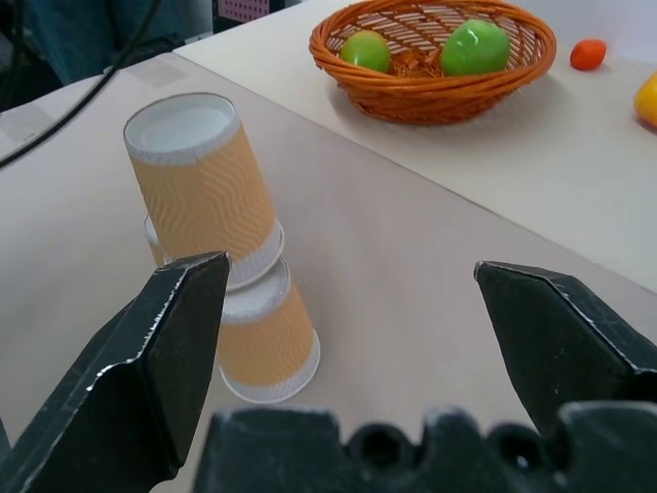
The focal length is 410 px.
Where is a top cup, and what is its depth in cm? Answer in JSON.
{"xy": [206, 185], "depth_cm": 17.1}
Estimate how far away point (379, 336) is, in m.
0.283
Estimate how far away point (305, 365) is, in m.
0.258
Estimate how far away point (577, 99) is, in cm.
49.3
